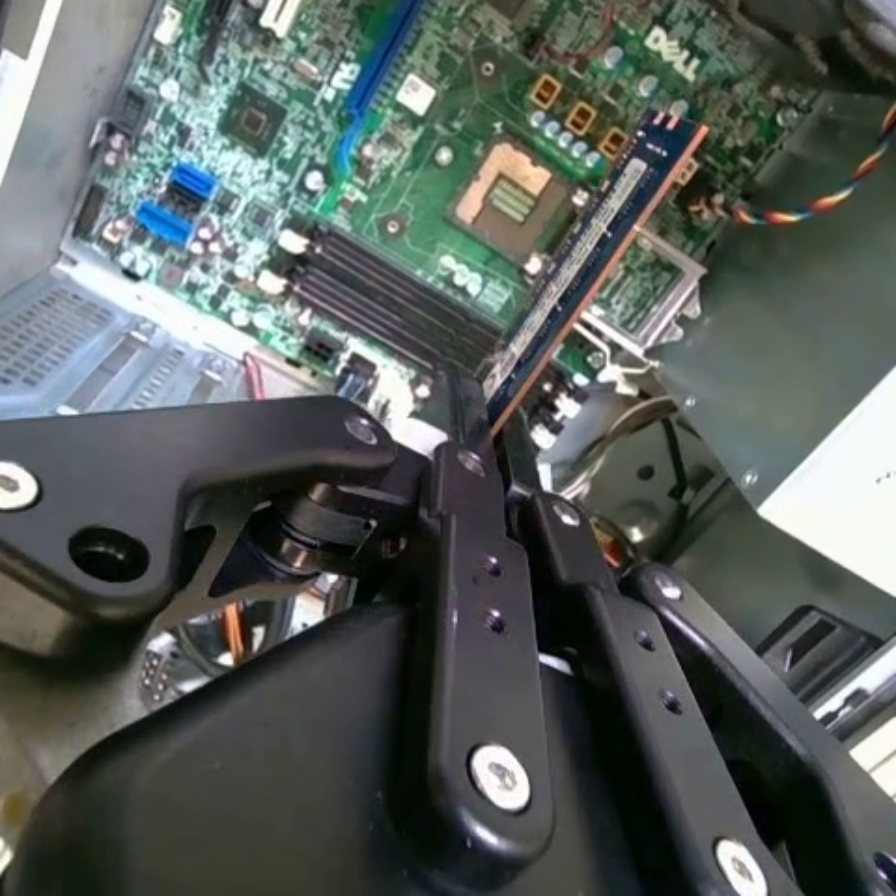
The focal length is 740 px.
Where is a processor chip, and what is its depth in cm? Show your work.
Position in the image: (514, 204)
Edges: (487, 243), (543, 163)
Size in the image = √((543 - 487)² + (243 - 163)²) = 98 px
True size ≈ 4.1 cm
Distance from the camera = focal length · true size / size in the image = 740 · 4.1 / 98 = 31.0 cm
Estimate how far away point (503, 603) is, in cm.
8.7
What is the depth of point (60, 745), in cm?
6.2
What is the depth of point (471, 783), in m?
0.06
